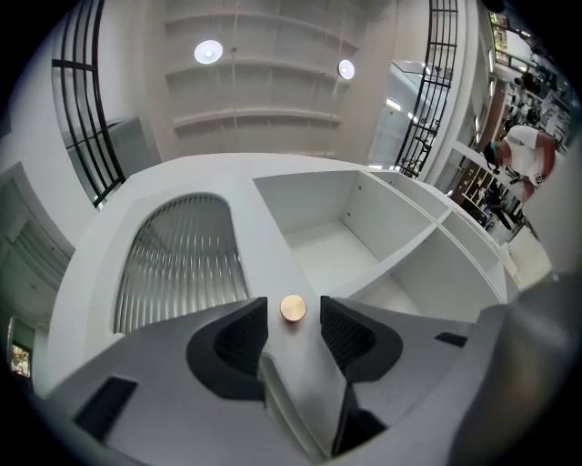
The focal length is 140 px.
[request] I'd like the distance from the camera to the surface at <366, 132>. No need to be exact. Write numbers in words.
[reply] three hundred sixty-seven centimetres
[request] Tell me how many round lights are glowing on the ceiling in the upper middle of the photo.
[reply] There are two round lights glowing there.
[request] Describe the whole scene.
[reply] A gripper with black ridged fingers is positioned around a small round knob on a white cabinet. The cabinet has an arched ribbed panel on the left and open compartments on the right. Behind it are a high white ceiling with lights, dark metal grilles and a busy, cluttered area at the far right.
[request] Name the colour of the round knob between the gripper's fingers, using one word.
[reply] Gold
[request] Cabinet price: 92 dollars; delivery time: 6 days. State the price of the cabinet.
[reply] The cabinet's price is 92 dollars.
